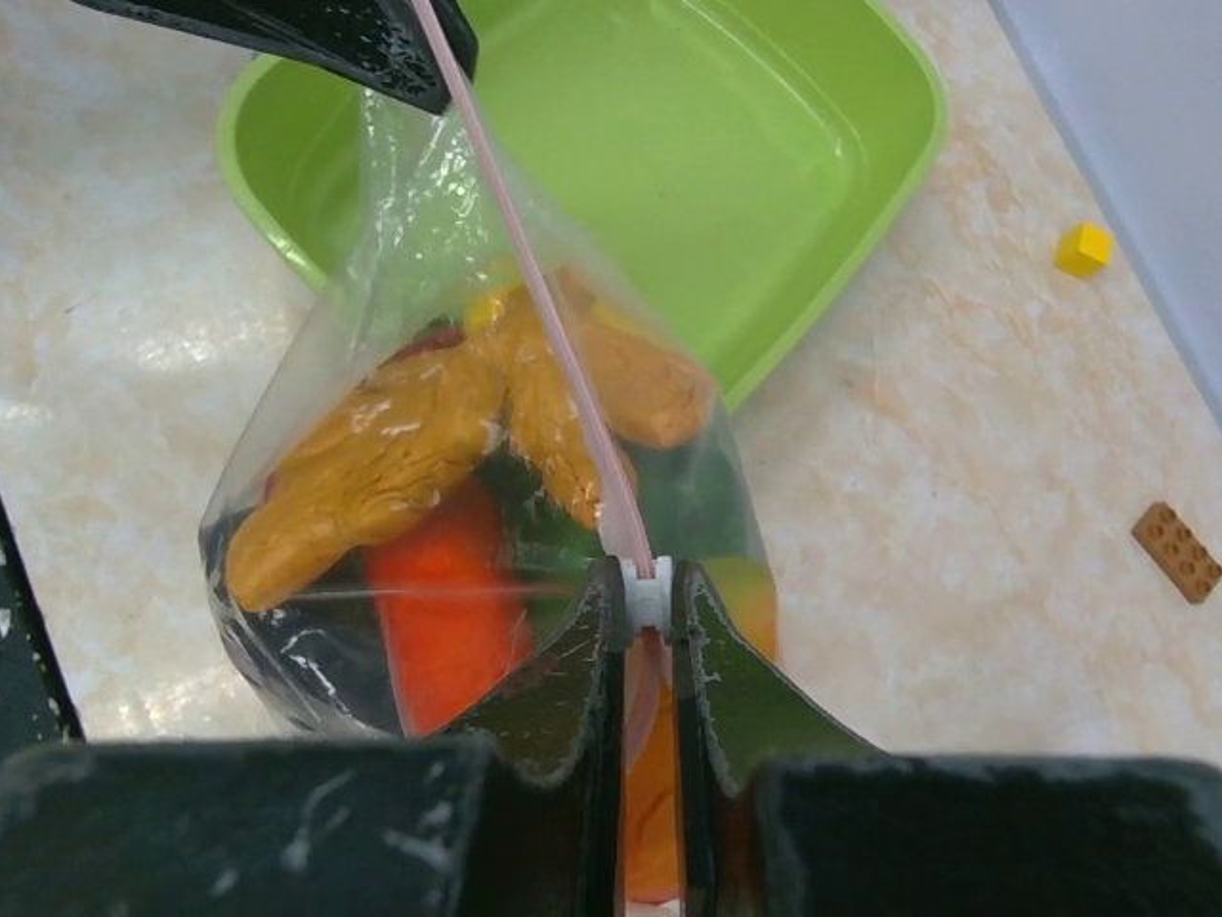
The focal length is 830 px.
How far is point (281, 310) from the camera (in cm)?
43.4
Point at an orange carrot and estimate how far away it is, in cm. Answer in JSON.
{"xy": [457, 631], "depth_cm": 18.9}
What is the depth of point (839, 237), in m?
0.491
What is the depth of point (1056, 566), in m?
0.527
